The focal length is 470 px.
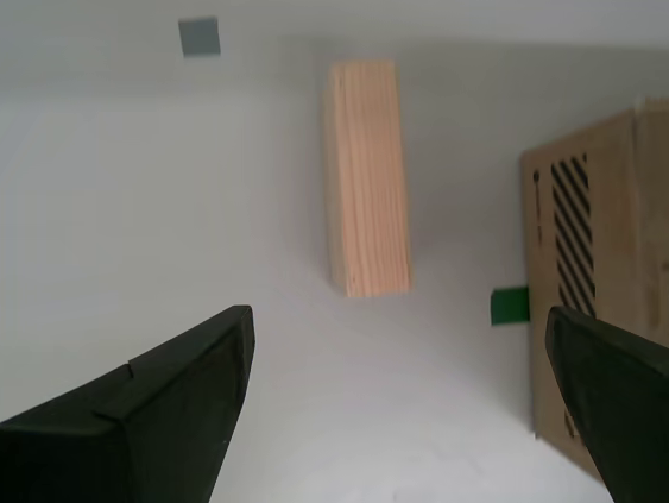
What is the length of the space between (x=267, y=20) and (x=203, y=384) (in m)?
0.273

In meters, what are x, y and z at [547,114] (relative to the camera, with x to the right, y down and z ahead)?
(0.148, -0.095, 0.318)

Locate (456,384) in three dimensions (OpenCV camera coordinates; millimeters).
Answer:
(83, 90, 314)

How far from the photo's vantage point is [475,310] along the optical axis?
315 mm

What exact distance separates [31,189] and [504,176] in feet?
0.975

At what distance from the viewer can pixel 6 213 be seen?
0.915ft

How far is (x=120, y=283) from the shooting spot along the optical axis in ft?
0.942

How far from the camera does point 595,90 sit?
321 millimetres

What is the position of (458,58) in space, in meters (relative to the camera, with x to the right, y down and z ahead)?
(0.083, -0.130, 0.310)

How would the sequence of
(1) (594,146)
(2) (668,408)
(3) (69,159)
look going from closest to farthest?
(2) (668,408), (1) (594,146), (3) (69,159)

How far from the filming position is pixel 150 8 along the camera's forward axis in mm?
286

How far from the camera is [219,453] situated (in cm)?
8.8

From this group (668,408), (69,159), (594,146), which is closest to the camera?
(668,408)

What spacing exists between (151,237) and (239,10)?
0.151 meters

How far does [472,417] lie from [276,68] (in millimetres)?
265

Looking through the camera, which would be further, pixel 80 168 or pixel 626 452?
pixel 80 168

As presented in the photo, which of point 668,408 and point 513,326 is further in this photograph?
point 513,326

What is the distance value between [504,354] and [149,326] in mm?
233

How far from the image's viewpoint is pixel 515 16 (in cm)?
31.3

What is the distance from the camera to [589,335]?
0.282 feet

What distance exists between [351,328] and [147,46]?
215 millimetres

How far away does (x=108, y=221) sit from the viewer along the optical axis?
28.6cm

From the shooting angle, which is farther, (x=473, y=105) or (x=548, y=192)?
(x=473, y=105)
